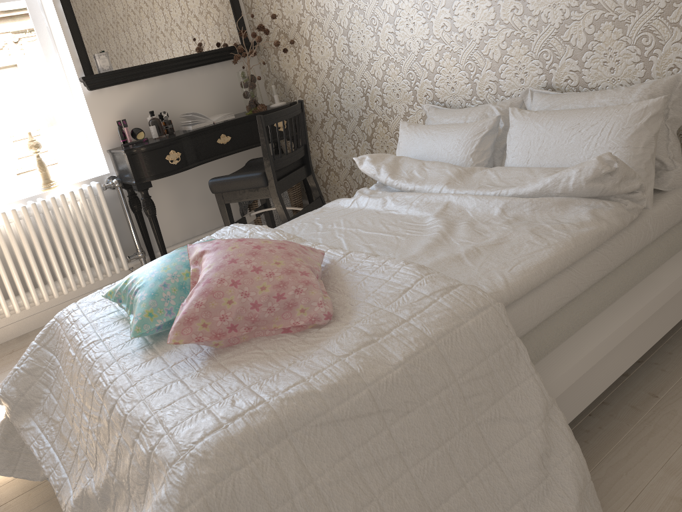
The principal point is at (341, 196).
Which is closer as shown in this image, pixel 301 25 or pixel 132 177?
pixel 132 177

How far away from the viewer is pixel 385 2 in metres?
2.77

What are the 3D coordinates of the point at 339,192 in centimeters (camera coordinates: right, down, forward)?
(-1, -3, 363)

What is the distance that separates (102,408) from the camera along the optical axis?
1.26m

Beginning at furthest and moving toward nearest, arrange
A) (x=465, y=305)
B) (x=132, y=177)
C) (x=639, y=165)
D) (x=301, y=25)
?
(x=301, y=25) > (x=132, y=177) > (x=639, y=165) > (x=465, y=305)

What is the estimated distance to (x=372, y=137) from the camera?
10.5 feet

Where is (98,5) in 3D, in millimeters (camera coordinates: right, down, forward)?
(-1359, -1069, 3290)

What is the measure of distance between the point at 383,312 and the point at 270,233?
0.75 meters

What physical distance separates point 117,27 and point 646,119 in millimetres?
2825

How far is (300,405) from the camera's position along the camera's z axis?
101 cm

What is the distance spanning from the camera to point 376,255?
1.53 meters

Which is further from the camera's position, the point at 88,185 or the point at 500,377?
the point at 88,185

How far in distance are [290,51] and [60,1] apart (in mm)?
1276

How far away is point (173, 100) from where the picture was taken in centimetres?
358

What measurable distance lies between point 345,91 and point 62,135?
5.56 ft

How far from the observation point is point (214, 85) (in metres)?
3.73

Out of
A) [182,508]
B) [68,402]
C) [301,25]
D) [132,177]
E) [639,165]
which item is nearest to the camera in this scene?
[182,508]

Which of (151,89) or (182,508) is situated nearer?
(182,508)

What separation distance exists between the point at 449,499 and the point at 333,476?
23 centimetres

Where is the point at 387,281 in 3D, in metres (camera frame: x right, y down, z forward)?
(0.11, 0.19, 1.35)

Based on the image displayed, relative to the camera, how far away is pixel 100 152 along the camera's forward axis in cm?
339

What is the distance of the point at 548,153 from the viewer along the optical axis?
1.90 m

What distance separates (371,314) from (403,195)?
2.95 feet
